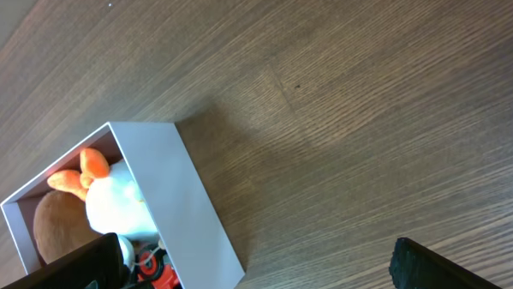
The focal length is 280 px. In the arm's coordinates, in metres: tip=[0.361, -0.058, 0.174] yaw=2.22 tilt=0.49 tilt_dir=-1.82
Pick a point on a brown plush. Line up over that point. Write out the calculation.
Brown plush: at (62, 231)
Spot straight below the gripper: (323, 172)
Gap right in the image ≈ -0.258 m
Gap up in the image ≈ -0.065 m
Image right, in the arm's axes = (cos(yaw), sin(yaw)) = (cos(2.22), sin(2.22)) = (-0.605, 0.797)
Image up, in the arm's axes = (-sin(yaw), cos(yaw)) = (-0.797, -0.605)
Move = gap right × image right + gap up × image up = -0.258 × (-0.605, 0.797) + (-0.065) × (-0.797, -0.605) = (0.208, -0.166) m
New position = tip + move = (0.361, -0.058) + (0.208, -0.166) = (0.569, -0.224) m
Distance to move = √(0.208² + (-0.166)²) = 0.266 m
Already lined up (within 0.02 m)? 0.266 ≥ 0.02, so no
